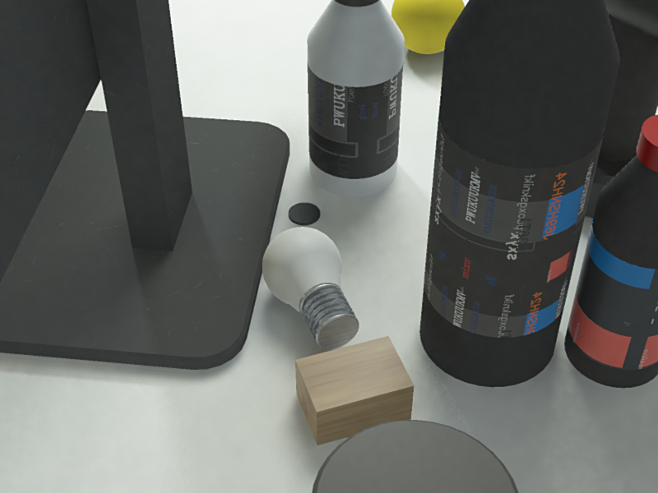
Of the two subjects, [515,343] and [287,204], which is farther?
[287,204]

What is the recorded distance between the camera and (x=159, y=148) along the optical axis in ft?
1.835

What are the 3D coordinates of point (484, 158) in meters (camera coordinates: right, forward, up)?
(0.068, 0.445, 0.038)

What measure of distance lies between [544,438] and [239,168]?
0.881 feet

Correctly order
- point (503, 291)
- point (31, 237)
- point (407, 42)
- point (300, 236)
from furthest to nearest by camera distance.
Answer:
point (407, 42) > point (31, 237) > point (300, 236) > point (503, 291)

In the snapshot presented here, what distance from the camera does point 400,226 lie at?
638mm

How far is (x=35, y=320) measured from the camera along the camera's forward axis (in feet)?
1.858

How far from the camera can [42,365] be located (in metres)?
0.556

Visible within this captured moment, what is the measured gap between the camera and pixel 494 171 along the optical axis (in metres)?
0.447

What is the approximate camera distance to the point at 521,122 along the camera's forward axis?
1.396ft

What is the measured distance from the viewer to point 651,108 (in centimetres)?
61.0

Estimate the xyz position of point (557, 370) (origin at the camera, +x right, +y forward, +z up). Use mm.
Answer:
(124, 553, -67)

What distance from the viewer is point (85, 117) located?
0.707 meters

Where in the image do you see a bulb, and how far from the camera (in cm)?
[311, 283], 55.1 cm

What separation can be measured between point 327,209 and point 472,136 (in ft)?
0.718

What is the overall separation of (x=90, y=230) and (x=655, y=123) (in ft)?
1.107
